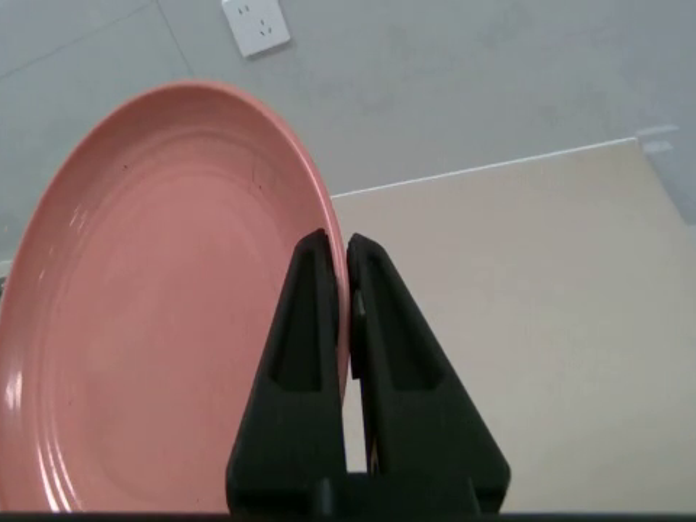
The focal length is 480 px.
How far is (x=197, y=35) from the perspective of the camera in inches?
27.57

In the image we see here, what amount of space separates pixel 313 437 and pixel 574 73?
0.715 m

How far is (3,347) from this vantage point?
0.167 m

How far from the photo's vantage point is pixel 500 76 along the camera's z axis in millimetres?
671

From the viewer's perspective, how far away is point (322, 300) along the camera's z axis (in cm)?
9.5

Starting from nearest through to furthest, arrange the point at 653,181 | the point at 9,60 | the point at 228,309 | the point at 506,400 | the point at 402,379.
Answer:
the point at 402,379 < the point at 228,309 < the point at 506,400 < the point at 653,181 < the point at 9,60

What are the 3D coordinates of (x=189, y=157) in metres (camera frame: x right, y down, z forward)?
(-0.055, -0.036, 0.158)

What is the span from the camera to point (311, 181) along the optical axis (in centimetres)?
11.7

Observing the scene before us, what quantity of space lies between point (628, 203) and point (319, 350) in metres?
0.582

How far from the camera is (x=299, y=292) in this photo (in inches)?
3.88

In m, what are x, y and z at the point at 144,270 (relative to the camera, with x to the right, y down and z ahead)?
(-0.074, 0.004, 0.164)

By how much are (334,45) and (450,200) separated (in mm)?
280

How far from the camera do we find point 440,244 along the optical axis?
615 millimetres

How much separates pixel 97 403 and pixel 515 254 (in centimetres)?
48.4

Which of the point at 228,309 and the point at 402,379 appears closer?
the point at 402,379

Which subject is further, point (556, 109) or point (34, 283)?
point (556, 109)

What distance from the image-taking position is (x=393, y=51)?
674mm

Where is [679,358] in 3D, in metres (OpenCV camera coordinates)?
(0.259, 0.077, 0.393)

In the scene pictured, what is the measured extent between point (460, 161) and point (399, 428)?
73.3 cm

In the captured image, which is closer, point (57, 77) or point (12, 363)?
point (12, 363)

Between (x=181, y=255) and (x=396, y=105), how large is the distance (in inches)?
24.65

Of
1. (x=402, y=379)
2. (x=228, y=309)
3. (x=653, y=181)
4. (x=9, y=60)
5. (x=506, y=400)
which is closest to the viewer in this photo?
(x=402, y=379)

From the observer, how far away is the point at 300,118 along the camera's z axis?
2.502 ft
